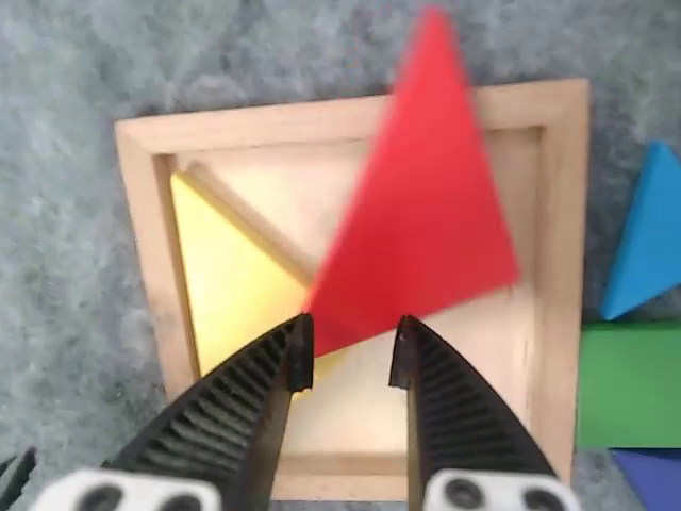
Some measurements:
Prompt: Distance between the red triangle @ [421, 214] and the square wooden tray @ [161, 276] please
Answer in m. Digits only.
Response: 0.081

Prompt: Of the two, the square wooden tray @ [161, 276] and the light blue triangle @ [649, 234], which is closest to the camera?
Response: light blue triangle

Prompt: How far into the scene is the point at [595, 188], counting from the camera (m)? Digits only.
Response: 0.133

Prompt: what's the real distance the point at [611, 362] to the light blue triangle @ [649, 234]
Answer in m. Digits only.
Response: 0.037

